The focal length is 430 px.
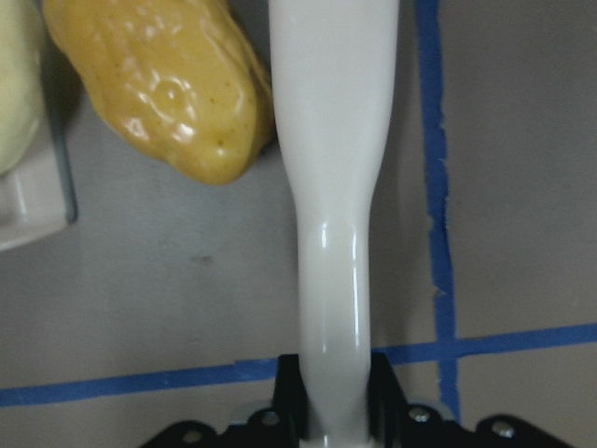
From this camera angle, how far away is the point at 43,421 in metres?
0.210

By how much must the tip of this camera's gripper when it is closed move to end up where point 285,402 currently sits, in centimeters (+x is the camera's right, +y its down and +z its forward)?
(-1.6, -0.8, -3.8)

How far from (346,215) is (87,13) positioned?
0.339 feet

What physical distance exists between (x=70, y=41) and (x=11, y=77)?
0.033m

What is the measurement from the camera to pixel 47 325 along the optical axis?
0.657 ft

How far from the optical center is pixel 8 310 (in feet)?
0.651

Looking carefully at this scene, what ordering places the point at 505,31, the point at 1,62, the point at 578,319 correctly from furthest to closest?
1. the point at 578,319
2. the point at 505,31
3. the point at 1,62

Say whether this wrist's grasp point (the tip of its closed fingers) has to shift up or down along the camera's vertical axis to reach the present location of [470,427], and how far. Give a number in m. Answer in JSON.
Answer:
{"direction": "down", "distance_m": 0.042}

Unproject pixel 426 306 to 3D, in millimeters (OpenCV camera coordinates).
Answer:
(58, 37, 199)

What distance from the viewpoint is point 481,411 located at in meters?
0.211

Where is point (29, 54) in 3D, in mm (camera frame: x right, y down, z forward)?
(-102, -64, 162)

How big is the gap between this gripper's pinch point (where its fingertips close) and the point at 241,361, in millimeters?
60

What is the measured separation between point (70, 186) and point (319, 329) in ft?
0.413

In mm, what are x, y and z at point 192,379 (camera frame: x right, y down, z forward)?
(-51, 73, 206)

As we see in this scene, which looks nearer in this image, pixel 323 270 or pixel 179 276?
pixel 323 270

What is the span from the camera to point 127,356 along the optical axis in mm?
204

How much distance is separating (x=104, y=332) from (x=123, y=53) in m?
0.128

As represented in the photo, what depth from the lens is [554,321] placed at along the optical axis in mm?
201

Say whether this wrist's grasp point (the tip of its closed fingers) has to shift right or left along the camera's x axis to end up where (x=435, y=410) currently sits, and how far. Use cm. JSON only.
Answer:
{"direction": "right", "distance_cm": 2.4}

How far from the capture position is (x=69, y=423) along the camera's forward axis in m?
0.211

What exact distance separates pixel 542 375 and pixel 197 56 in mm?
207

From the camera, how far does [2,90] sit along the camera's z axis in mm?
156

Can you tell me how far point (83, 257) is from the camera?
0.193 m

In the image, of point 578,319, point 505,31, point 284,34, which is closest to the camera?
point 284,34

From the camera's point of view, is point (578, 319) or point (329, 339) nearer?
point (329, 339)

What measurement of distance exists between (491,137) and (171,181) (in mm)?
138

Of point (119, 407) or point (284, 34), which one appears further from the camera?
point (119, 407)
